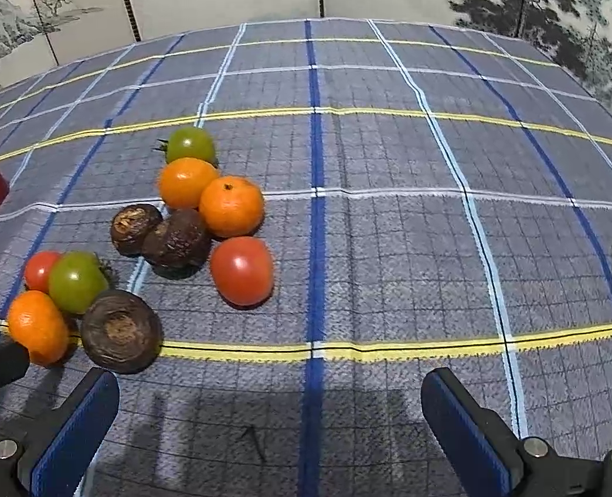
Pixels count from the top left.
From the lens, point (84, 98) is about 15.3 inches away.
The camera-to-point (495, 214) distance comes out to 8.7 inches.
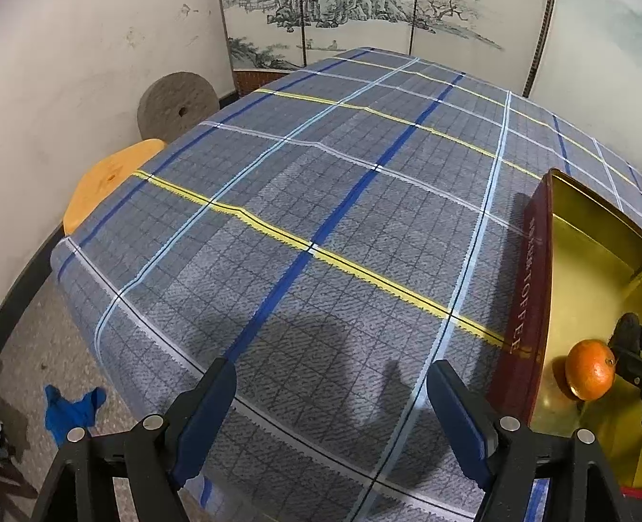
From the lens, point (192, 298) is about 7.2 inches away.
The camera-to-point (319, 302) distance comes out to 7.1 inches.
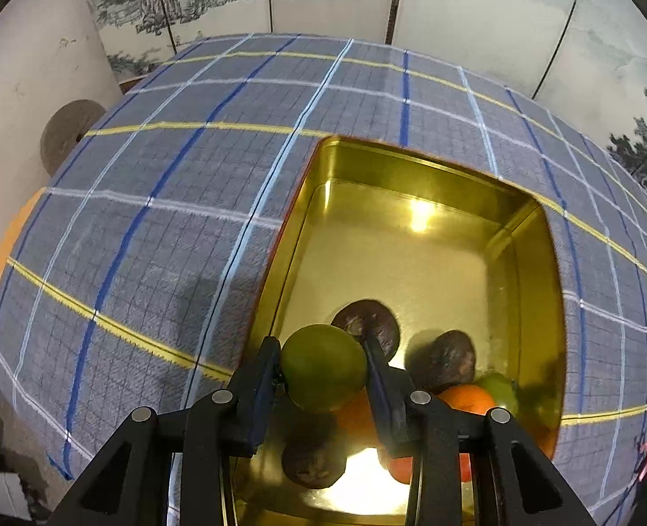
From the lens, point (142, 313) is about 6.3 inches away.
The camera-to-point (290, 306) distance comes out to 6.5 inches.
